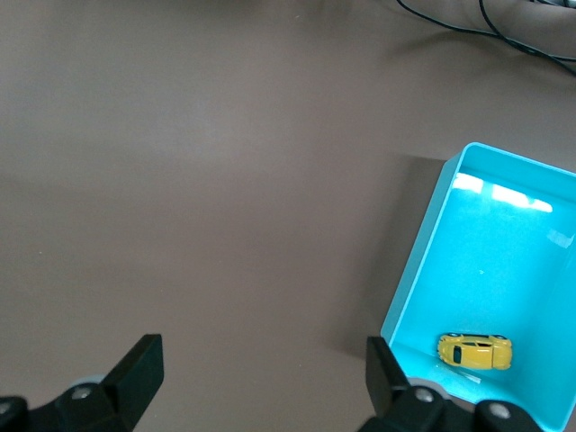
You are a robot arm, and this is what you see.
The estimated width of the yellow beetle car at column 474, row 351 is 4.8 centimetres.
